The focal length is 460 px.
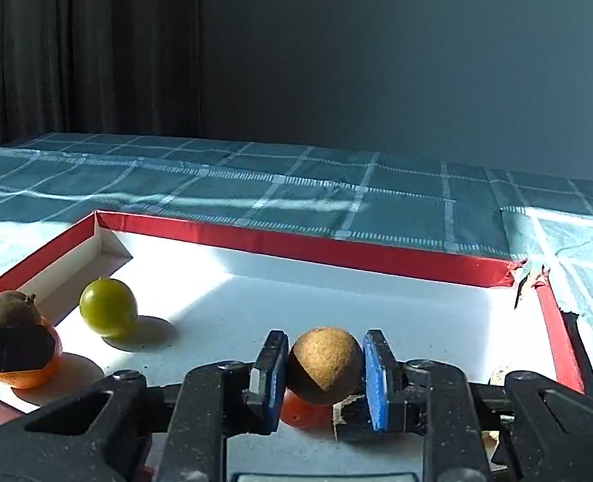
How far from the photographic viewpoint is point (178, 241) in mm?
335

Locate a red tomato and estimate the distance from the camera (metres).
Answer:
[304,415], 0.201 metres

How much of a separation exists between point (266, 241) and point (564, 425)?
0.262 metres

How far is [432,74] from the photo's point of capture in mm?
1039

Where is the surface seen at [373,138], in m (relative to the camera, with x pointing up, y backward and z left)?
(0.261, -1.178, -0.195)

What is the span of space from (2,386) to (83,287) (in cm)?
10.8

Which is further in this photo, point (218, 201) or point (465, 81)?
point (465, 81)

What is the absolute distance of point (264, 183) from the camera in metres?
0.511

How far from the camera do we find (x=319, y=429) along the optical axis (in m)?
0.209

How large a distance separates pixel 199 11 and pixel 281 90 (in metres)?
0.367

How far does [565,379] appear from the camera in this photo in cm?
19.4

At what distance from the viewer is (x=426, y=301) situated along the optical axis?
11.70 inches

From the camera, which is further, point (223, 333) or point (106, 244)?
point (106, 244)

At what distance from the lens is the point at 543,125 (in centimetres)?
94.4

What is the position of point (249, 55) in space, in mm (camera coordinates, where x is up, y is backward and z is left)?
(521, -1263, 138)

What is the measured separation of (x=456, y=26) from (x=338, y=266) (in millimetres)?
899

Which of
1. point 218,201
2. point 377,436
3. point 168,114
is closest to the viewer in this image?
point 377,436

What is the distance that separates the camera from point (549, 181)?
0.563 metres

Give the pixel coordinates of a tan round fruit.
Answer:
[326,364]
